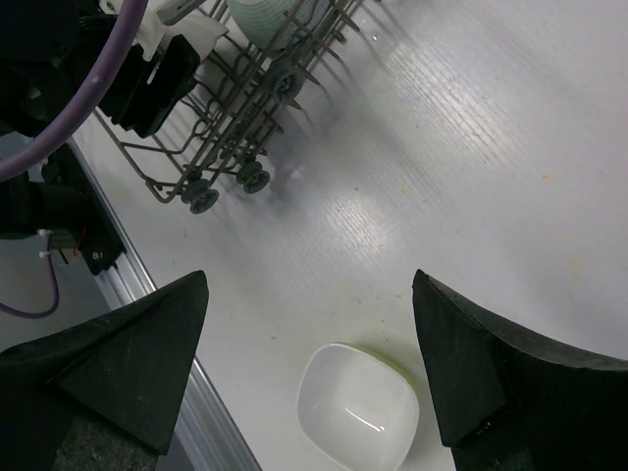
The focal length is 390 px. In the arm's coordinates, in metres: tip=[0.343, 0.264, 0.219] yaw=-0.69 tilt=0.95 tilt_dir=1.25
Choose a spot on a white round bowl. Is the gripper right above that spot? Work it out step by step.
White round bowl: pixel (356, 404)
Going straight down, the gripper lands at: (427, 252)
Gap right in the picture ≈ -0.064 m
Gap up in the picture ≈ -0.145 m
Picture right, in the arm's axes = (cos(yaw), sin(yaw)) = (cos(-0.69), sin(-0.69)) = (0.771, -0.637)
Picture up, in the arm's axes = (-sin(yaw), cos(yaw)) = (0.637, 0.771)
Move = gap right * picture right + gap up * picture up = -0.064 * (0.771, -0.637) + (-0.145) * (0.637, 0.771) = (-0.142, -0.071) m
New position = tip + move = (0.343, 0.264) + (-0.142, -0.071) = (0.201, 0.193) m
Length of the move = sqrt((-0.142)^2 + (-0.071)^2) = 0.159 m
Lined up (within 0.02 m)? 0.159 >= 0.02, so no
